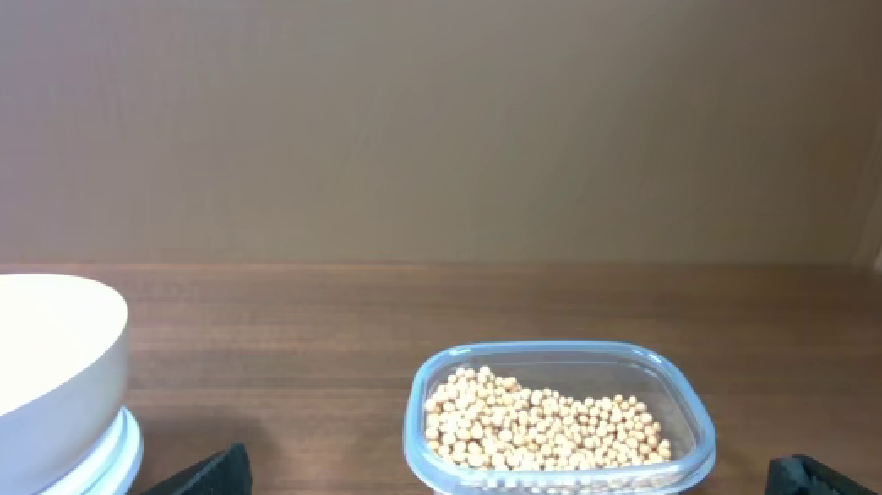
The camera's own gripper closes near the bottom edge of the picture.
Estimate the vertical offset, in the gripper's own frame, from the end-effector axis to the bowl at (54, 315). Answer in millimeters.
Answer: Down by 87mm
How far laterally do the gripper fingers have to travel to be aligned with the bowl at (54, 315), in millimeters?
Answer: Left by 286mm
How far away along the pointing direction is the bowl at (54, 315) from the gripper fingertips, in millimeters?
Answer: 221mm
